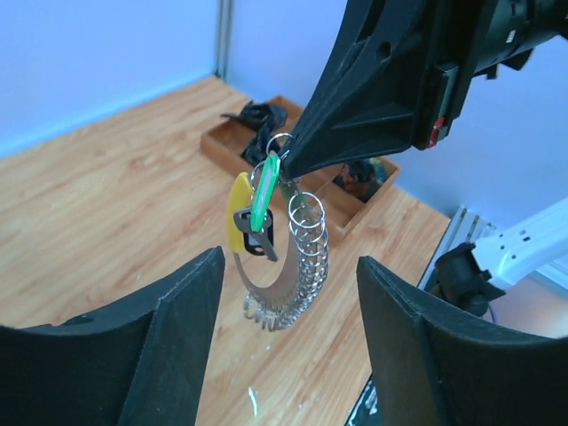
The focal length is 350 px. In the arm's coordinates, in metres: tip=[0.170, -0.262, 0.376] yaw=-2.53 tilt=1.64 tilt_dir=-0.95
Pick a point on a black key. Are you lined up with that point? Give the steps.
Black key: at (258, 242)
Going straight down, the gripper lands: below the image
Error right in the image ≈ -0.010 m
Error up in the image ≈ 0.051 m
Image right, in the arm's axes = (cos(yaw), sin(yaw)) = (cos(-2.53), sin(-2.53)) = (-0.819, -0.574)
Image up, in the arm's axes = (-sin(yaw), cos(yaw)) = (0.574, -0.819)
Move = error right × image right + error up × image up = -0.010 × (-0.819, -0.574) + 0.051 × (0.574, -0.819) = (0.037, -0.036) m
New position = tip + move = (0.170, -0.262) + (0.037, -0.036) = (0.207, -0.298) m
Distance to move = √(0.037² + (-0.036)²) = 0.052 m
Lined up (within 0.02 m)? 0.052 ≥ 0.02, so no
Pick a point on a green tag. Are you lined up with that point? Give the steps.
Green tag: at (264, 198)
Going straight down, the gripper lands: below the image
Error right in the image ≈ -0.011 m
Error up in the image ≈ 0.057 m
Image right, in the arm's axes = (cos(yaw), sin(yaw)) = (cos(-2.53), sin(-2.53)) = (-0.819, -0.574)
Image up, in the arm's axes = (-sin(yaw), cos(yaw)) = (0.574, -0.819)
Move = error right × image right + error up × image up = -0.011 × (-0.819, -0.574) + 0.057 × (0.574, -0.819) = (0.042, -0.040) m
New position = tip + move = (0.170, -0.262) + (0.042, -0.040) = (0.212, -0.302) m
Distance to move = √(0.042² + (-0.040)²) = 0.058 m
Lined up (within 0.02 m)? 0.058 ≥ 0.02, so no
